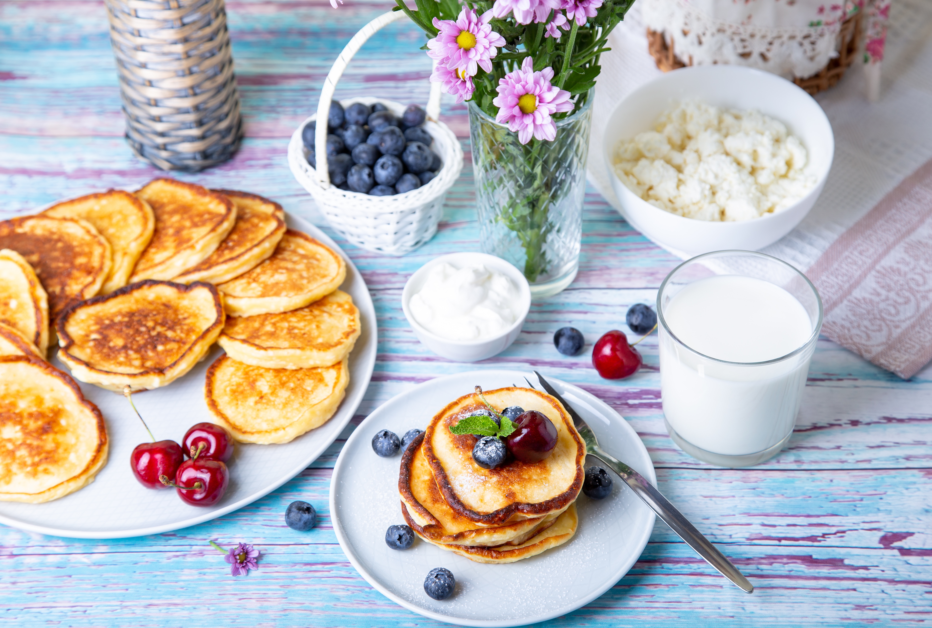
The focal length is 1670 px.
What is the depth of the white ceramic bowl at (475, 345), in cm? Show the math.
Endpoints: (401, 301), (530, 301)
Physical size ≈ 7.7 cm
Apparent size = 530 - 401 = 129 px
Depth = focal length * physical size / apparent size = 1670 * 7.7 / 129 = 99.7 cm
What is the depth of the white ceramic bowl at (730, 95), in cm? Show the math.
Endpoints: (603, 159), (833, 159)
Physical size ≈ 14.4 cm
Apparent size = 833 - 603 = 230 px
Depth = focal length * physical size / apparent size = 1670 * 14.4 / 230 = 104.6 cm
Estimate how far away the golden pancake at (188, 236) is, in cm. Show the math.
Endpoints: (129, 282), (234, 205)
Physical size ≈ 8.0 cm
Apparent size = sqrt((234 - 129)^2 + (282 - 205)^2) = 130 px
Depth = focal length * physical size / apparent size = 1670 * 8.0 / 130 = 102.8 cm
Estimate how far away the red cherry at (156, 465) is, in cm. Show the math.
Endpoints: (130, 461), (183, 461)
Physical size ≈ 2.9 cm
Apparent size = 183 - 130 = 53 px
Depth = focal length * physical size / apparent size = 1670 * 2.9 / 53 = 91.4 cm
